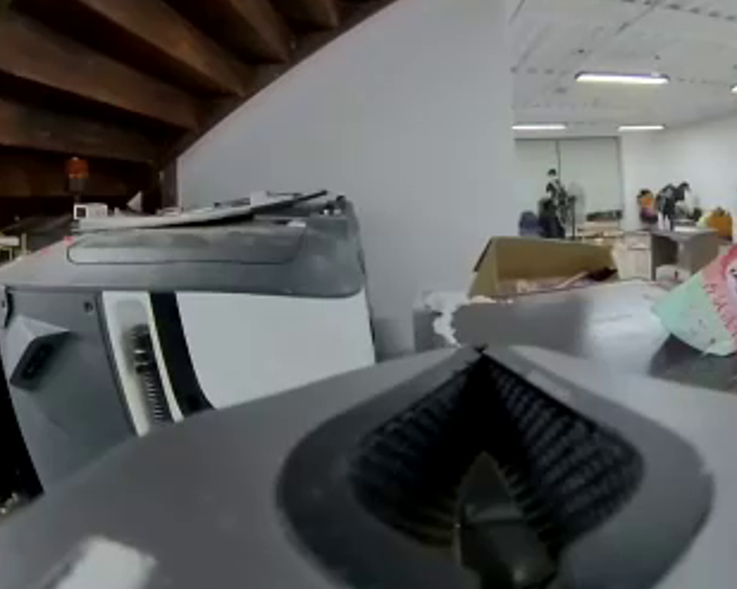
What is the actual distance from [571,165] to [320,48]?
4.575 m

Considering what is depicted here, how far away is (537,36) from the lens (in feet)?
8.131

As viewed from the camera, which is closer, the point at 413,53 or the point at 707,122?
the point at 413,53

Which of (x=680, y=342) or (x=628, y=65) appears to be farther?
(x=628, y=65)

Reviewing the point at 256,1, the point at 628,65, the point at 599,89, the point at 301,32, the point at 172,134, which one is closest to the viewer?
the point at 256,1

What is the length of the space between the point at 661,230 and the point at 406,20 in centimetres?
407.5

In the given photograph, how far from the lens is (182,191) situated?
70.01 inches

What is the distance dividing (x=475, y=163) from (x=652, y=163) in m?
5.330

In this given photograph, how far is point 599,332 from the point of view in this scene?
58.1 cm

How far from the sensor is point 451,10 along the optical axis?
136.5 cm

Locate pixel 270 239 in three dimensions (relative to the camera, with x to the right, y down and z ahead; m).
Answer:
(-0.154, -0.080, 0.576)

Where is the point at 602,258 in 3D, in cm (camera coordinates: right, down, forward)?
(92.0, -9.5, 124.7)

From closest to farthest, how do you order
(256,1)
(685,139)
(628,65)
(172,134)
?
(256,1), (172,134), (628,65), (685,139)

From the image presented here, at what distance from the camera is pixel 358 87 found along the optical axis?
152.3cm

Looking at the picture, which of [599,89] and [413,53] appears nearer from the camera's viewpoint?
[413,53]

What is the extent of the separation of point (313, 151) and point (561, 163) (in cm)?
448.2

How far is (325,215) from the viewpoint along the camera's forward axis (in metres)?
0.720

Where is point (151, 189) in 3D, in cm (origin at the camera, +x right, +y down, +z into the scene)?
(-115.2, -46.7, 179.1)

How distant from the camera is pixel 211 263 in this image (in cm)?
52.2

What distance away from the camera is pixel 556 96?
3.660 metres

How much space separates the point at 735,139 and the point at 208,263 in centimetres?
684.2

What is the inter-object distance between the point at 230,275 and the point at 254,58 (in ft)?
4.699

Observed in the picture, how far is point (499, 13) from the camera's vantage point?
1353 mm
